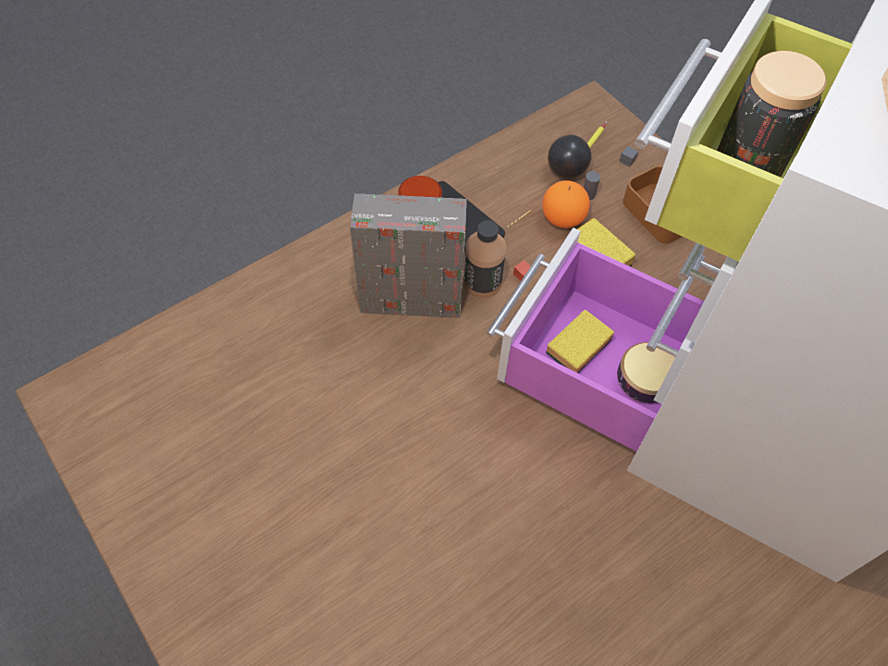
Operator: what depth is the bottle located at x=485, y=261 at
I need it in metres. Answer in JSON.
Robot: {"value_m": 1.21}
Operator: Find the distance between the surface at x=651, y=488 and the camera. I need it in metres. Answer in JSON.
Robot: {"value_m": 1.14}
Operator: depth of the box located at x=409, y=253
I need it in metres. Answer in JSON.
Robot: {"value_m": 1.14}
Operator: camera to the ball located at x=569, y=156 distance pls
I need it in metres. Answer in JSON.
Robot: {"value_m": 1.37}
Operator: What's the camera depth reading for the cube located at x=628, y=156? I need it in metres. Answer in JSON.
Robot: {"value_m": 1.43}
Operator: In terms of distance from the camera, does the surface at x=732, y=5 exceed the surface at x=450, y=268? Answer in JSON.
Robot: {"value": true}
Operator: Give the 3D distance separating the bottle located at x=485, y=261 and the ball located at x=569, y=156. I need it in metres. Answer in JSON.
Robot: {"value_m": 0.28}
